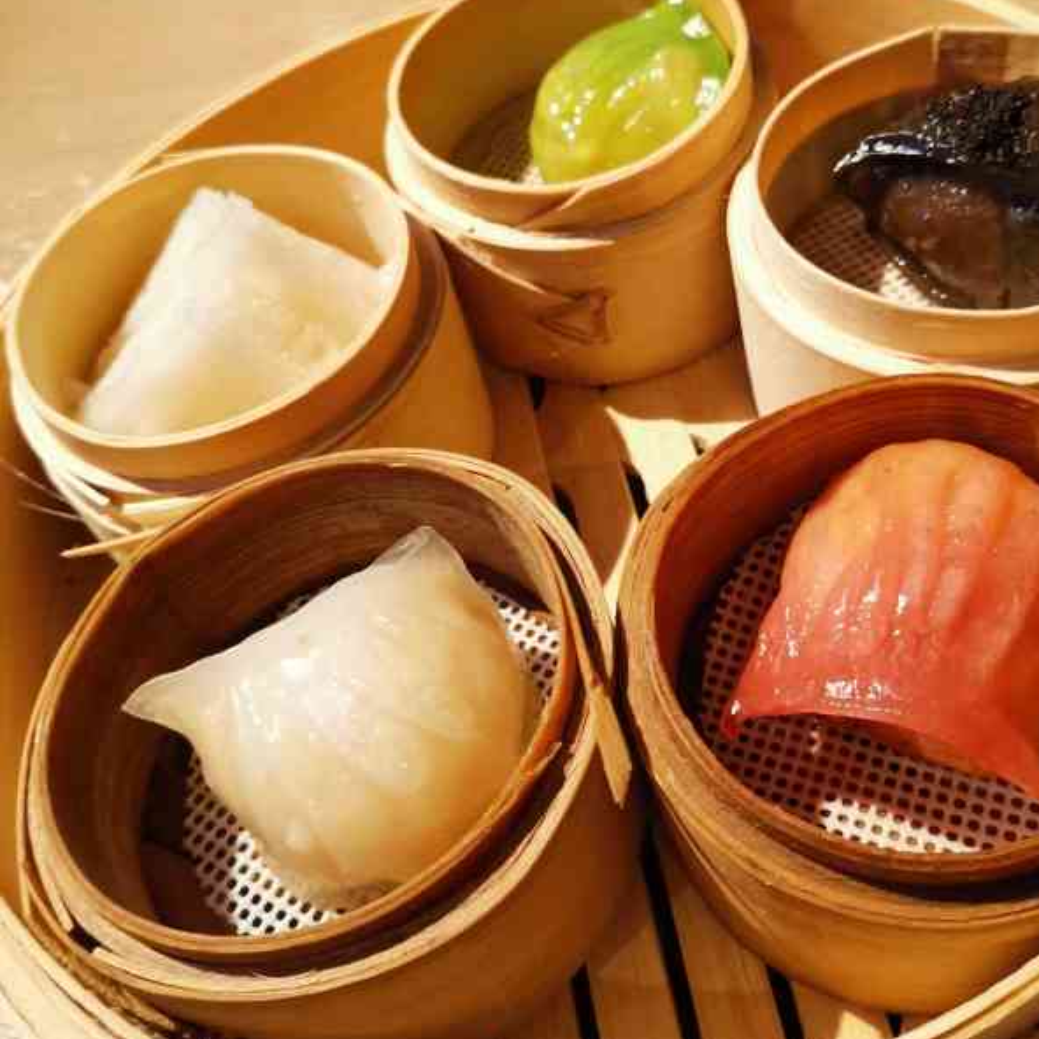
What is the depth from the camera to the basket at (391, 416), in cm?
25.6
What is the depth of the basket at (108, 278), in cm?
25.0
